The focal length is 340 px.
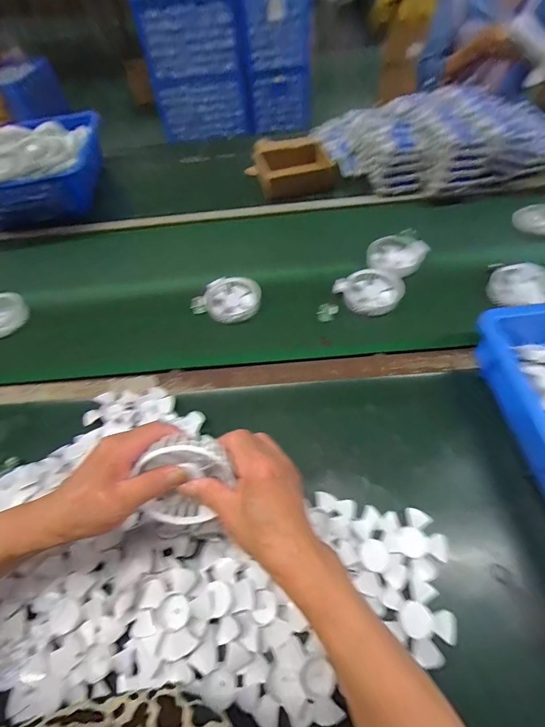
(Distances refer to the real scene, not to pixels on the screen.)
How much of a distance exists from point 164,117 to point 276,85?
774 mm

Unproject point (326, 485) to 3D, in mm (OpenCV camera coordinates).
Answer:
(68, 155, 432)

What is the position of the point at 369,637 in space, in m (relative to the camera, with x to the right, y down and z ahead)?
(0.069, 0.195, 0.243)

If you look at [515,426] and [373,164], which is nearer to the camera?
[515,426]

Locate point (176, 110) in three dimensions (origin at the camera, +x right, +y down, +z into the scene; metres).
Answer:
(-0.649, -1.718, 2.317)

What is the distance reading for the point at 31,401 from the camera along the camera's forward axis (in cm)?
52.0

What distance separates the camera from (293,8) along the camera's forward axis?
1953 millimetres

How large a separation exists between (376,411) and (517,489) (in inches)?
7.45

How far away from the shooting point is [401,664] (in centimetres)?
23.8

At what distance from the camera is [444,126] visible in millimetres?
714

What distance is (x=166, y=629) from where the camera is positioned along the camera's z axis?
338 millimetres

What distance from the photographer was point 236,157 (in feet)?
3.080

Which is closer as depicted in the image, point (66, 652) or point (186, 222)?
point (66, 652)

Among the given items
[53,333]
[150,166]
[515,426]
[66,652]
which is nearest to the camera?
[66,652]

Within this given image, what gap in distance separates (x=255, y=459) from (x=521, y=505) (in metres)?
0.358

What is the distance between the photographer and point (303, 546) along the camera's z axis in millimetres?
258

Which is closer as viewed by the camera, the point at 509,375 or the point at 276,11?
the point at 509,375

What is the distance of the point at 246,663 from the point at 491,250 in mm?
781

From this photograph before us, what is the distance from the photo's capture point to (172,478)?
29.6 cm

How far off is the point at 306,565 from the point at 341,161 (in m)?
0.899

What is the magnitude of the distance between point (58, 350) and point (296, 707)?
1.845 ft

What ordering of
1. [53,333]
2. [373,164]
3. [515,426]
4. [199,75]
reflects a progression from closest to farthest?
[515,426], [53,333], [373,164], [199,75]

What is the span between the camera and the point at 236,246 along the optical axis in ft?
2.696
